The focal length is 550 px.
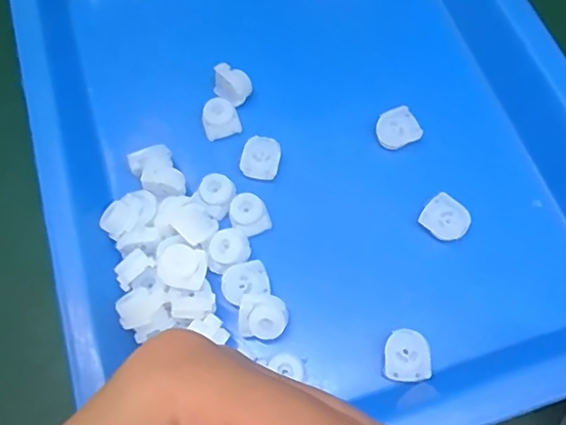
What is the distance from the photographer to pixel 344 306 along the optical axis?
228 mm

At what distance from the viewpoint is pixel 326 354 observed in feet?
0.711

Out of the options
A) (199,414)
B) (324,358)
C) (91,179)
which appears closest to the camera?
(199,414)

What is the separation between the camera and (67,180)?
0.748ft

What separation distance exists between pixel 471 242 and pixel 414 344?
0.195 ft

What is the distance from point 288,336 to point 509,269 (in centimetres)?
9.7

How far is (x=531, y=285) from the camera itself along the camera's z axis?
224 millimetres

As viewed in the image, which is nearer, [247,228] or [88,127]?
[247,228]

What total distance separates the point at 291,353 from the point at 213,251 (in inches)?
1.99

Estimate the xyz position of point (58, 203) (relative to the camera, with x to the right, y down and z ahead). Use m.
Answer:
(-0.089, -0.004, 0.218)

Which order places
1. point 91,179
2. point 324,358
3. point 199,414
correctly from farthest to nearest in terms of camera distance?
point 91,179, point 324,358, point 199,414

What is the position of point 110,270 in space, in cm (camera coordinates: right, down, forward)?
(-6.8, 2.3, 21.6)

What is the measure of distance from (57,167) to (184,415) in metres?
0.154

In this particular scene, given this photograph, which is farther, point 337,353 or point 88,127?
point 88,127

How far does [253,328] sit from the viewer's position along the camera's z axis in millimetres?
210

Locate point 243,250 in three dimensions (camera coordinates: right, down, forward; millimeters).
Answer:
(-16, 15, 223)

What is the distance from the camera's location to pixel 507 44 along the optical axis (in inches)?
9.91

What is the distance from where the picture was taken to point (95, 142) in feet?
0.826

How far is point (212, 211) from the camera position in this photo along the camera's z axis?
23.3cm

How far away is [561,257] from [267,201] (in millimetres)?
124

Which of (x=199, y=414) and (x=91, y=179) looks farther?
(x=91, y=179)

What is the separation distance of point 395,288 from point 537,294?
5.6cm

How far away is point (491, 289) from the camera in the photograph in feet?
0.751
